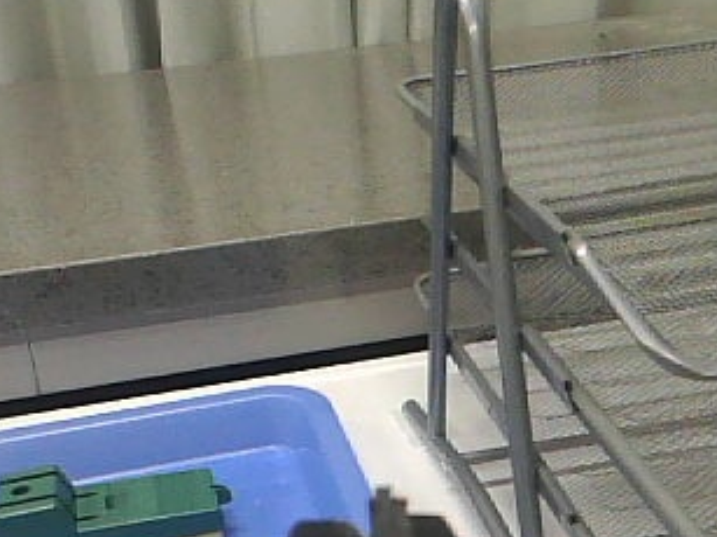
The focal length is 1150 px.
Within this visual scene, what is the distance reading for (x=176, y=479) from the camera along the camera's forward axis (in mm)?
554

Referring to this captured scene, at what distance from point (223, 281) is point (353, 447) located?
13.8cm

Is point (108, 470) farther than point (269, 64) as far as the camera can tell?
No

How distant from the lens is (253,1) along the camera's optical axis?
3.769ft

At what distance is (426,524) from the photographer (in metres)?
0.11

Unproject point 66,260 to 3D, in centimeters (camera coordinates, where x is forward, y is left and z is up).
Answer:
(68.2, 17.2, 0.5)

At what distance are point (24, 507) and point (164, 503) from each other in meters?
0.06

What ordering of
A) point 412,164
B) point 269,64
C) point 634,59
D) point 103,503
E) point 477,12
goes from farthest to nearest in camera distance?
point 269,64 > point 412,164 > point 634,59 > point 103,503 > point 477,12

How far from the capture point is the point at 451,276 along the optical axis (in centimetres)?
62.2

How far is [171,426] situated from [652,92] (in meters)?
0.33

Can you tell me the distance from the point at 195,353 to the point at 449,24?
31.3 cm

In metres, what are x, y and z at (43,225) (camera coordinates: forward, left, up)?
(0.749, 0.204, 0.028)

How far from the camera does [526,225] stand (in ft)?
1.41

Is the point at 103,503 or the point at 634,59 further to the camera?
the point at 634,59

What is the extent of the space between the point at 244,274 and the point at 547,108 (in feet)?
0.67

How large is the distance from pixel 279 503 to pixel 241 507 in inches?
0.75

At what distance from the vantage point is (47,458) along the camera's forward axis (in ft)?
1.99

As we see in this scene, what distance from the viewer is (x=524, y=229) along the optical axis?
0.44m

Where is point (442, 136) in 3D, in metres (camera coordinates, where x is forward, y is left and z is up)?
(0.534, -0.039, 0.061)

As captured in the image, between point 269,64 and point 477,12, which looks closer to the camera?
point 477,12

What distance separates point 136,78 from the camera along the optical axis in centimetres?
115.3

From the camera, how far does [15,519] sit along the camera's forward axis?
0.51 metres

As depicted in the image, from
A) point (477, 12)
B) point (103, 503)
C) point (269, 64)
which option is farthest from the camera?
point (269, 64)
